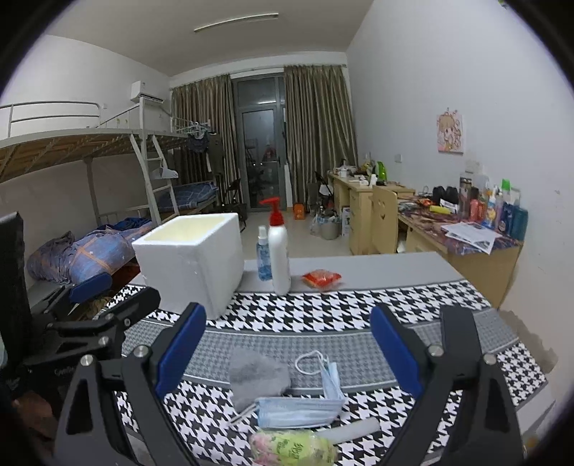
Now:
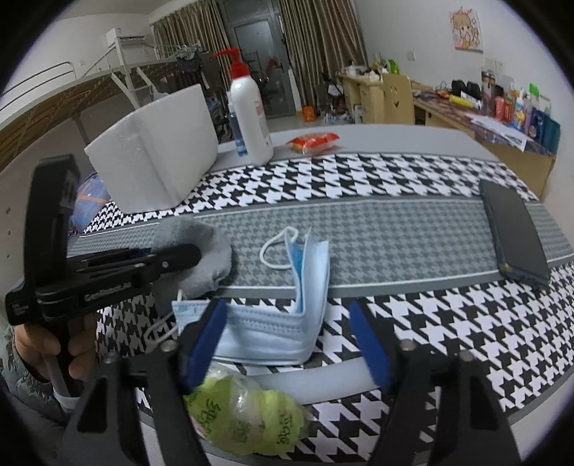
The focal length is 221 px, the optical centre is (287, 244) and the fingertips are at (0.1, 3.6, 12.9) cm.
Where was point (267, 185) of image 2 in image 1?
[291, 316]
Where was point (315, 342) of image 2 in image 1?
[337, 415]
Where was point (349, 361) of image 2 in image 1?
[355, 422]
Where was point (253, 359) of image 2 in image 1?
[303, 425]
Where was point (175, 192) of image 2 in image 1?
[217, 308]
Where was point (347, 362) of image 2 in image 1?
[354, 423]
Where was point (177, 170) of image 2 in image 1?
[219, 291]
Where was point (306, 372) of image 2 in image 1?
[332, 429]
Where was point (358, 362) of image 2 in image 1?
[360, 422]
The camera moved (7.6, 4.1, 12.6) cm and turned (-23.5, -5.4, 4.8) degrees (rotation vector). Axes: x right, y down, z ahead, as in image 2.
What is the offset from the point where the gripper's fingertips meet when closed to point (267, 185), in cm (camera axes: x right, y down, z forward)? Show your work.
Same point in image 1: (291, 316)
Lens distortion: small
With the camera's turn undone = (291, 316) rotated by (23.5, 5.4, -4.8) degrees = (314, 222)
Parallax in x = 314 - 267 = 47 px
Pixels from centre = 314 - 287 = 27 px
Depth = (focal length · move right - pixels from centre · move ahead) / parallax = (221 · 7.6 - 27 · 12.6) / 47 = (1679.6 - 340.2) / 47 = 1339.4 / 47 = 28.5 cm
Right of the camera ≈ -2.6 cm
Down from the camera ≈ -7.8 cm
From the fingertips = (right, down, depth) - fingertips = (-2.6, -7.8, 28.5) - (0.1, 3.6, 12.9) = (-2.7, -11.4, 15.6) cm
Would the fingertips close on that exact spot? no
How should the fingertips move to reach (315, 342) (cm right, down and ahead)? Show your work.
Same point in image 1: (337, 415)
Lens distortion: too large to triangulate
Estimated depth ≈ 12.0 cm
Right of the camera ≈ 1.6 cm
Down from the camera ≈ 5.8 cm
From the fingertips = (right, down, depth) - fingertips = (1.6, 5.8, 12.0) - (0.1, 3.6, 12.9) = (1.5, 2.2, -0.9) cm
Would the fingertips close on that exact spot? no
